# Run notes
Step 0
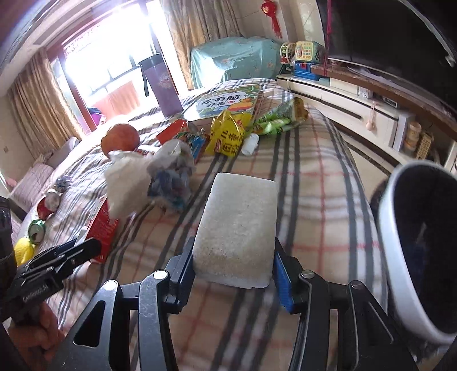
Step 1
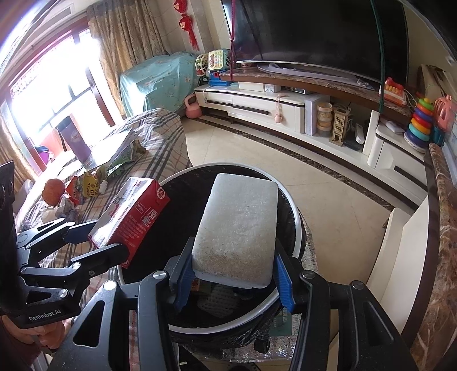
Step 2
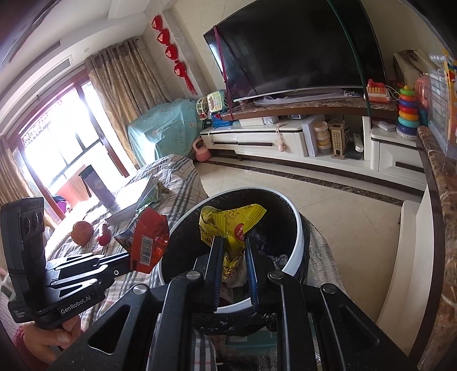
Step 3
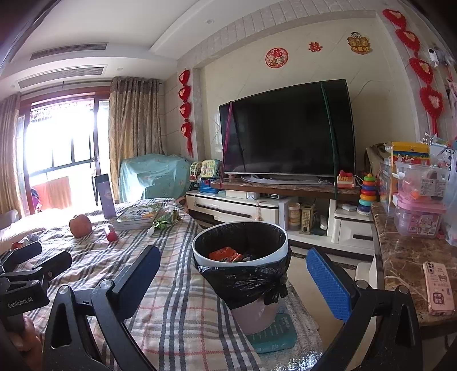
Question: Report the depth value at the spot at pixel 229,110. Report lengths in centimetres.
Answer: 152.6

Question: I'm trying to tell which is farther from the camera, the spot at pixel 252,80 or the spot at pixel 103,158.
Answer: spot at pixel 103,158

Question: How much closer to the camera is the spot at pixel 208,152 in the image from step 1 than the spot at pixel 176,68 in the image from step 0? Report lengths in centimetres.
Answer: 60.0

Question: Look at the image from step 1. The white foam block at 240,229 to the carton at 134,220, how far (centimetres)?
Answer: 9.5

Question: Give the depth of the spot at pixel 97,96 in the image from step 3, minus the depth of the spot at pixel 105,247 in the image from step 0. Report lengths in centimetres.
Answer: 168.5

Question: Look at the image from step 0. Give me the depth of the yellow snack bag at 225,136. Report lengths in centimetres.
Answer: 21.2

